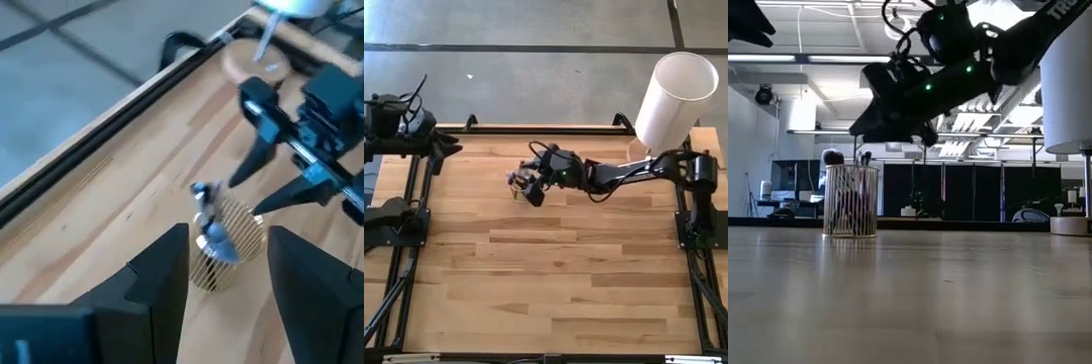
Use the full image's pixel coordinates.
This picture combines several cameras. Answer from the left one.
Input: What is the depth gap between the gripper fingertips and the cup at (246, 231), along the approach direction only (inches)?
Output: Along the tool axis, the cup at (246, 231) sits beyond the tool tip by 9.5 inches.
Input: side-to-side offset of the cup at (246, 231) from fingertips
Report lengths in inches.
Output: Centering the tool tip on the cup at (246, 231) calls for a sideways translation of 1.4 inches right.
